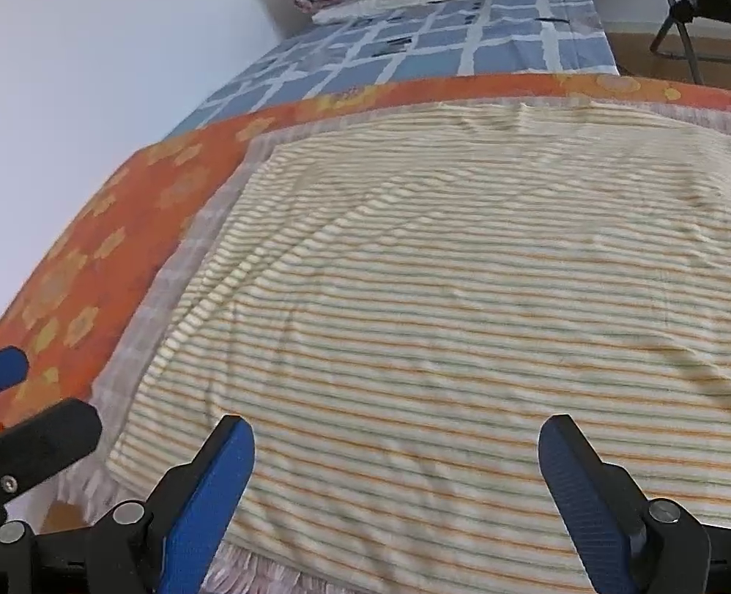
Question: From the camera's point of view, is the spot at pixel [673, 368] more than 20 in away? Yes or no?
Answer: no

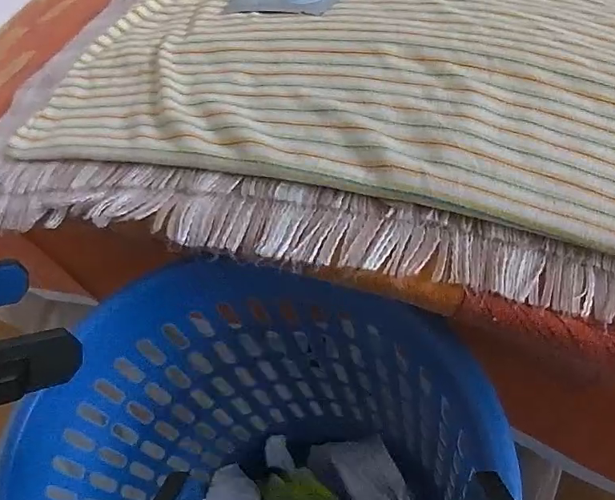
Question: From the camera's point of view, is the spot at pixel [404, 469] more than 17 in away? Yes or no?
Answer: no

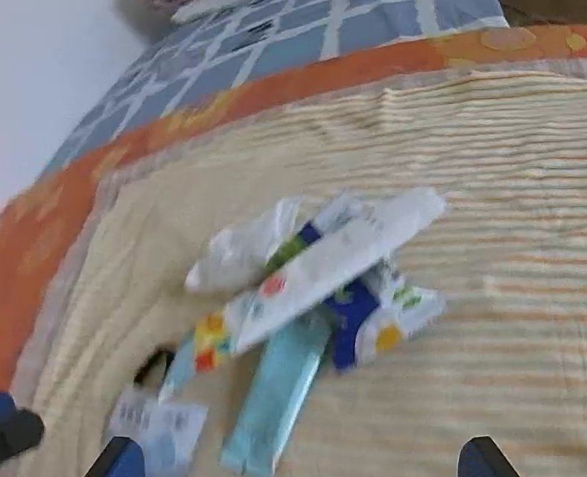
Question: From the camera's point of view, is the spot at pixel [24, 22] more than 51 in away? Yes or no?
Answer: no

